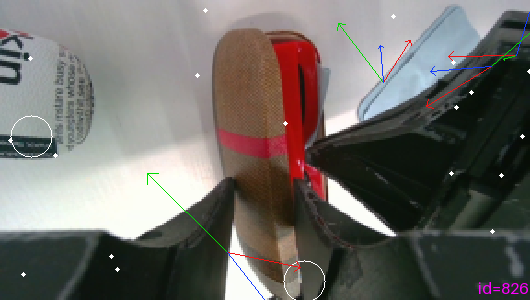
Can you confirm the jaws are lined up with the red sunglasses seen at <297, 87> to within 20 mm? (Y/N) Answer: N
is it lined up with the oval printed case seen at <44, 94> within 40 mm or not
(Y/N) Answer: N
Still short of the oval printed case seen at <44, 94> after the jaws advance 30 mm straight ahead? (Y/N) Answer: N
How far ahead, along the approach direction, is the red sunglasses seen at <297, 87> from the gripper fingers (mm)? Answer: 48
